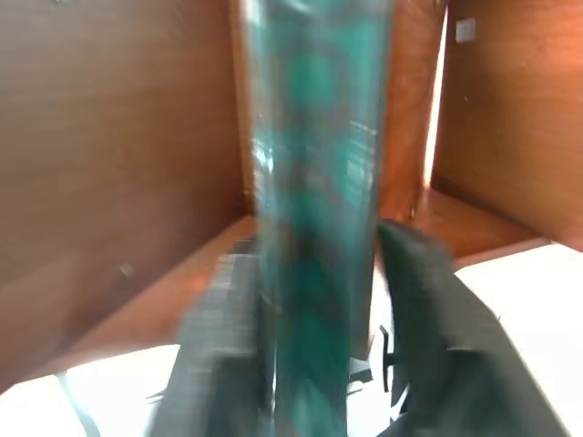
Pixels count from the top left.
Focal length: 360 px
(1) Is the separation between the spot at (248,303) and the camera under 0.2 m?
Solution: yep
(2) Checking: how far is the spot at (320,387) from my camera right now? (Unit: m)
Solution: 0.083 m
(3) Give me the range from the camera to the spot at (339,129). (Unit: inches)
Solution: 2.7 in
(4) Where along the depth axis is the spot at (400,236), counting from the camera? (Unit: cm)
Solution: 8.5 cm
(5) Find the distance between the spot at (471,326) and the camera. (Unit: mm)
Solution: 62 mm
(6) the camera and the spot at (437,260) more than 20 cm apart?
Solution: nope
